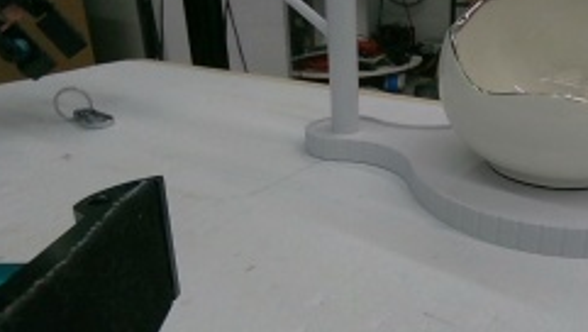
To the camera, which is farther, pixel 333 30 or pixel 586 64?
pixel 333 30

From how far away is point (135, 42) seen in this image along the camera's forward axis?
2406 mm

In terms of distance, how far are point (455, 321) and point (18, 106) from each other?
0.50 metres

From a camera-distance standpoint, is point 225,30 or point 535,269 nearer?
point 535,269

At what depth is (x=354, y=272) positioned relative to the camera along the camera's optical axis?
23.7cm

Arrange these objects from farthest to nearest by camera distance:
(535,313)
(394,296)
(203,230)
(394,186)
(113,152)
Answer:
(113,152) → (394,186) → (203,230) → (394,296) → (535,313)

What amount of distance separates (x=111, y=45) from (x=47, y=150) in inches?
88.24

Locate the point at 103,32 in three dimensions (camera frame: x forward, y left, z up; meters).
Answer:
(2.516, 0.836, 0.594)

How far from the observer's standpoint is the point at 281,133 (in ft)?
1.39

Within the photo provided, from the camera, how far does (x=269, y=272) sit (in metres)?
0.24

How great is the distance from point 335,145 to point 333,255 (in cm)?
12.2

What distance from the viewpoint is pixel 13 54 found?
16.90 inches

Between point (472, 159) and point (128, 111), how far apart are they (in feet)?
1.09

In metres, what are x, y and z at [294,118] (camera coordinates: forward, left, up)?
(0.458, -0.002, 0.040)

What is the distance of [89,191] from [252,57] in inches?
93.28

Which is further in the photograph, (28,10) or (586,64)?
(28,10)

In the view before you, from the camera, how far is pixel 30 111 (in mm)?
536

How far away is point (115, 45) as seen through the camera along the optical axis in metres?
2.49

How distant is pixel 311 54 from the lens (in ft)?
10.37

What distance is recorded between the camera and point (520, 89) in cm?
31.1

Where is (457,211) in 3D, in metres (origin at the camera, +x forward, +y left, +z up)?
(0.260, -0.083, -0.023)

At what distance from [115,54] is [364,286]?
249.7 centimetres

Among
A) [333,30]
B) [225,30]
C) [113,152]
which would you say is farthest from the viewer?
[225,30]
